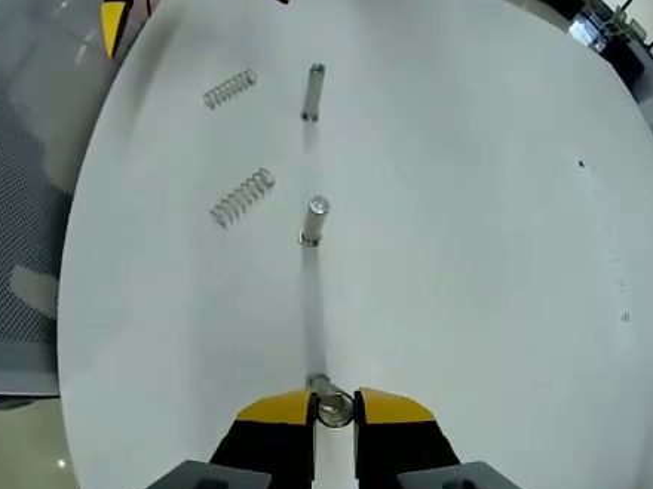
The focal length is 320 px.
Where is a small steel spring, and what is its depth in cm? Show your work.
Location: (238, 202)
Edges: (217, 220), (271, 173)
Apparent span = √((271 - 217)² + (220 - 173)²) = 72 px
Actual span ≈ 5.4 cm
Distance = focal length · actual span / apparent span = 320 · 5.4 / 72 = 24.0 cm
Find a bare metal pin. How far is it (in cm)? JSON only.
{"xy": [316, 76], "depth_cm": 20.5}
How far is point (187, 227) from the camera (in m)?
0.214
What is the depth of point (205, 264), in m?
0.208
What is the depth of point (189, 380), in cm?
18.4
